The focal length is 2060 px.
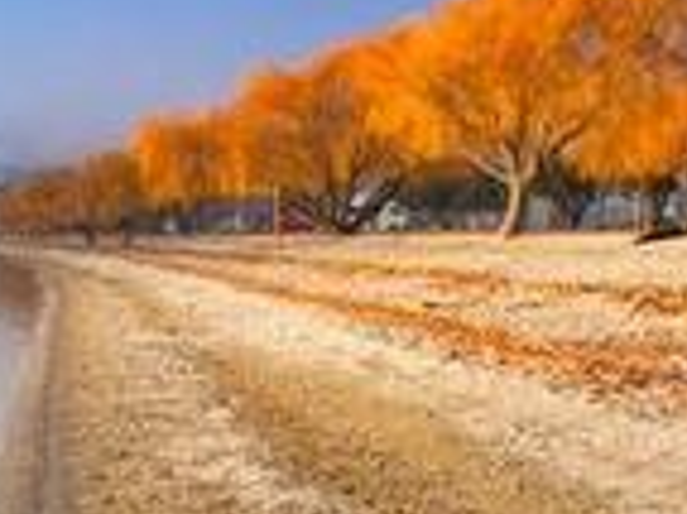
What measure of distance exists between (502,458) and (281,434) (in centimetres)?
426

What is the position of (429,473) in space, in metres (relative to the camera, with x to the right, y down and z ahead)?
(0.89, 2.34, 23.04)

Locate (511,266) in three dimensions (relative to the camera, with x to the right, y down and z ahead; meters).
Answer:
(5.49, 0.33, 72.97)

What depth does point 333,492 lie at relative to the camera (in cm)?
2173

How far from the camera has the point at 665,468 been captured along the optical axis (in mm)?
22762

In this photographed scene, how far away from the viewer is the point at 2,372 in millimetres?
45848

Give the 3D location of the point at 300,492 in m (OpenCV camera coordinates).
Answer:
(-0.46, 2.43, 21.73)

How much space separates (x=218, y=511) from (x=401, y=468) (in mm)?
3424

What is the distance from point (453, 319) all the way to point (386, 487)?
3015 centimetres

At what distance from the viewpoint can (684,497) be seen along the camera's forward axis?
816 inches

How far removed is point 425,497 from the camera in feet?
69.7

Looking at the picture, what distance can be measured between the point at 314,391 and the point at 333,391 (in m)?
0.38

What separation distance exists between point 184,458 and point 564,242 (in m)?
59.0

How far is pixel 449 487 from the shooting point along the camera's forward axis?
21.9 metres

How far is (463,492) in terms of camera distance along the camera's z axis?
21.5m

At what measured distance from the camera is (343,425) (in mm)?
28468

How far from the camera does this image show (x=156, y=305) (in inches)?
2787

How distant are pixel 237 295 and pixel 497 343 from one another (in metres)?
31.1
